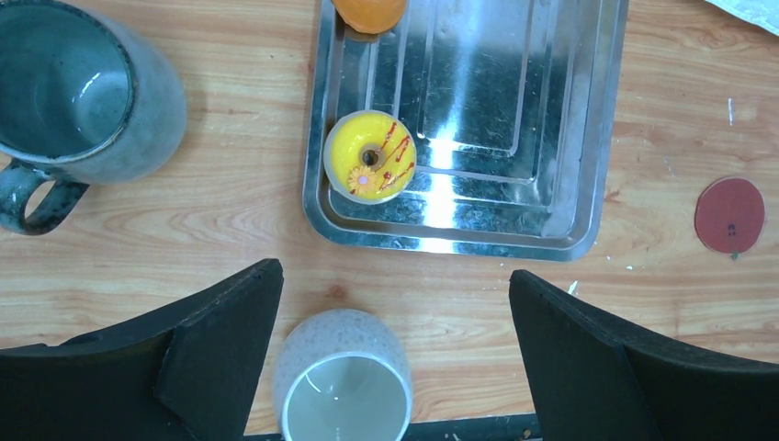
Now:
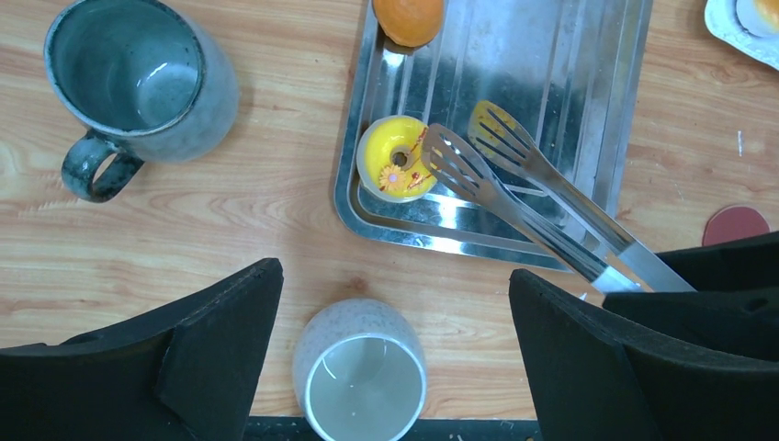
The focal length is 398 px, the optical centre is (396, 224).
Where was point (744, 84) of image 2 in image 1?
[733, 47]
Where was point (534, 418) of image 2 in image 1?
[531, 413]
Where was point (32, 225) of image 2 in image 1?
out of view
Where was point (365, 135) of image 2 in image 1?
[330, 135]
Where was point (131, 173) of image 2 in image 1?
[76, 197]
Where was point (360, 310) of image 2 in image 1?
[337, 326]
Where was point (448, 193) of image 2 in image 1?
[425, 188]
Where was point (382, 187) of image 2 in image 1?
[352, 191]
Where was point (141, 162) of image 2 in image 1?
[85, 185]
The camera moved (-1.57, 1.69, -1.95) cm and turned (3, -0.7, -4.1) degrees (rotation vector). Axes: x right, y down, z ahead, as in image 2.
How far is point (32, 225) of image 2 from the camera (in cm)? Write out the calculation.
Match in image 1: out of view, so can't triangulate
Depth ≈ 28.6 cm
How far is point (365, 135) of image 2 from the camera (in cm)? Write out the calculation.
Match in image 1: (330, 135)
Lens distortion: small
With the camera's turn undone = (330, 135) rotated by (-3, 0.7, 4.1) degrees = (341, 153)
Parallax in x = 341 - 365 = -24 px
Pixels from centre = 341 - 396 = -55 px
Depth = (focal length * move right - pixels from centre * move ahead) / parallax = (398 * (-1.57) - (-55) * (-1.95)) / (-24) = (-624.86 - 107.25) / (-24) = -732.11 / (-24) = 30.5 cm
